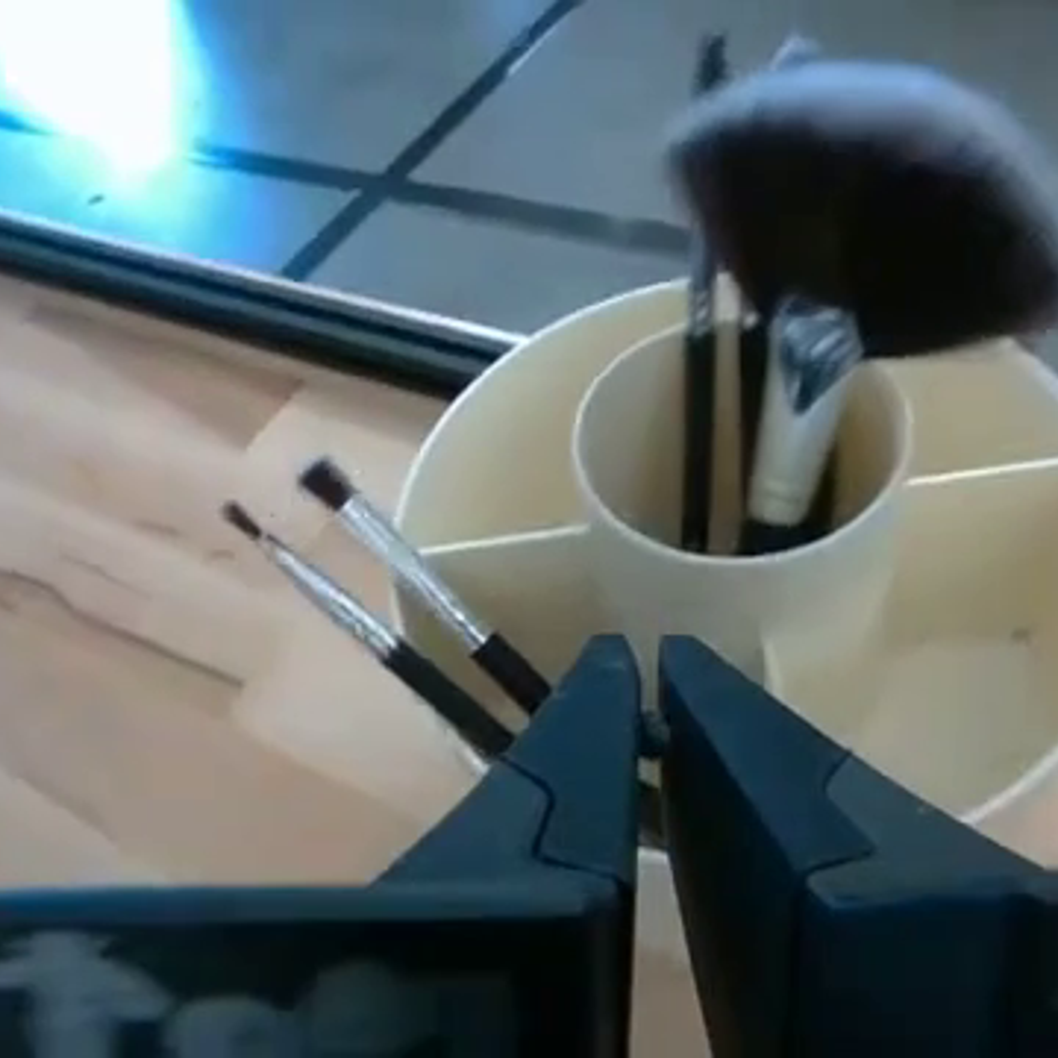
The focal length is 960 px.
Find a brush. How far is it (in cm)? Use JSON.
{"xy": [874, 189], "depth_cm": 14.8}
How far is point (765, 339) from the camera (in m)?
0.181
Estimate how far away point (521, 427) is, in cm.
24.0
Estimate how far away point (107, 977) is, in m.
0.034
